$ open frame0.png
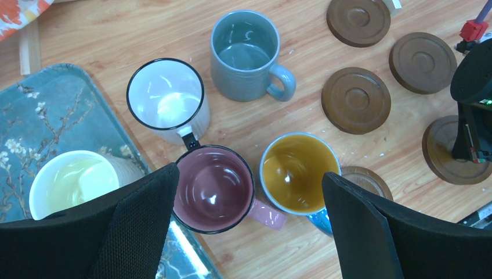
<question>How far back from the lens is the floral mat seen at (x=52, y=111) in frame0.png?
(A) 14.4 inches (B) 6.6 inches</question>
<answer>A</answer>
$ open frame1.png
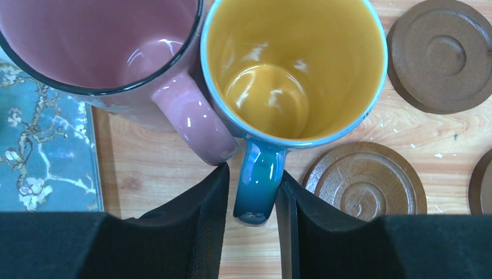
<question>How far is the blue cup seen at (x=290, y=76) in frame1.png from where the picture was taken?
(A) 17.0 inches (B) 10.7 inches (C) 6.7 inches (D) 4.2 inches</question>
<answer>C</answer>
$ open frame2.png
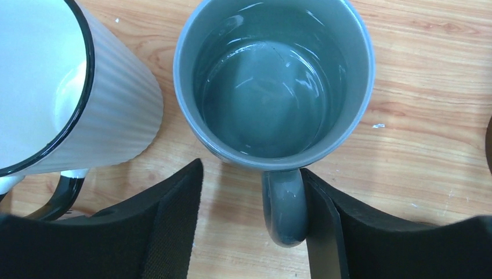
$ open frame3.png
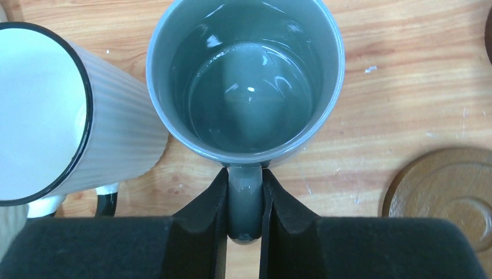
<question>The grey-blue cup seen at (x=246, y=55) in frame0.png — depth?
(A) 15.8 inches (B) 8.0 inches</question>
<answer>A</answer>
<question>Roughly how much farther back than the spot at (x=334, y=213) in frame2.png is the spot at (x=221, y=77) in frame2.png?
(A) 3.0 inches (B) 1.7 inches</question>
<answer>A</answer>
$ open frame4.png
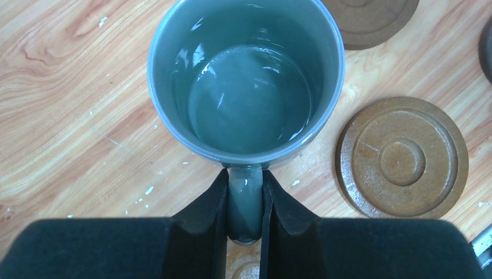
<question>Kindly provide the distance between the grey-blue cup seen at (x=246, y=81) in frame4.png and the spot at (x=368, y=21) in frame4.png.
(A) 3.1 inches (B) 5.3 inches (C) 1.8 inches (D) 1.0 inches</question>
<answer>B</answer>
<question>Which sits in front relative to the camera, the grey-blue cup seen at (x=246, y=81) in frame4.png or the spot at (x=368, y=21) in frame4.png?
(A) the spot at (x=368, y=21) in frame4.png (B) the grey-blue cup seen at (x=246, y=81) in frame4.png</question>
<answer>B</answer>
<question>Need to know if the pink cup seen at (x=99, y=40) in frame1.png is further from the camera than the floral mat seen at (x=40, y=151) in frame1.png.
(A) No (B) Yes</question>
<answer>A</answer>
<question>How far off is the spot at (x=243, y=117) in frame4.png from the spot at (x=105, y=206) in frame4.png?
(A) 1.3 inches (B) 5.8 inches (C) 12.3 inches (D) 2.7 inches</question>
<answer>B</answer>
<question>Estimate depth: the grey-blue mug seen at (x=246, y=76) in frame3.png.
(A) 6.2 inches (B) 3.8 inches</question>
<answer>A</answer>
